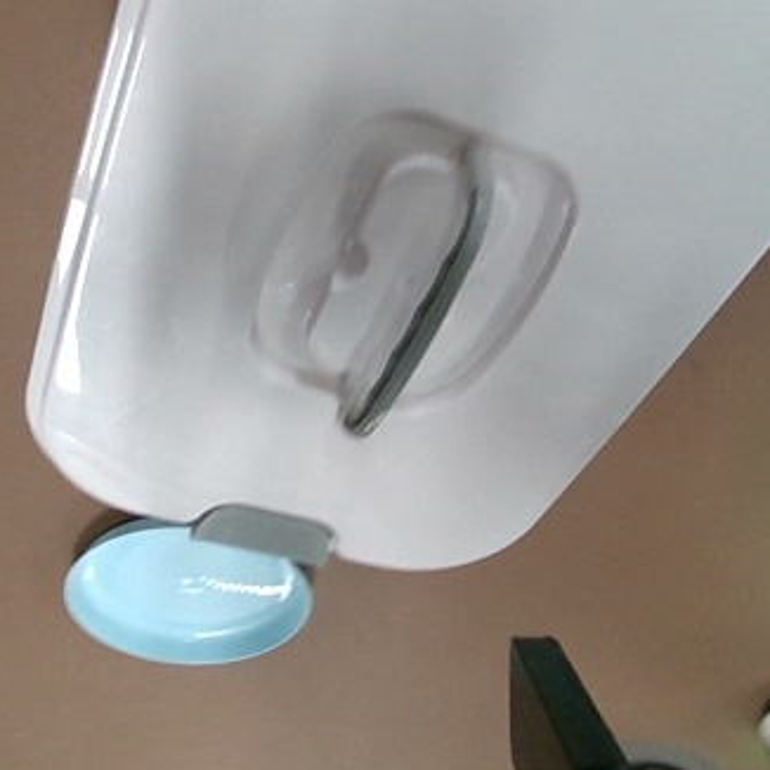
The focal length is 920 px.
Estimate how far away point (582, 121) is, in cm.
28.8
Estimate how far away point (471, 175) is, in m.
0.290
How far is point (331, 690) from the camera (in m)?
0.811
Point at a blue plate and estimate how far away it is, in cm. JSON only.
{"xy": [159, 594], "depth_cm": 70.5}
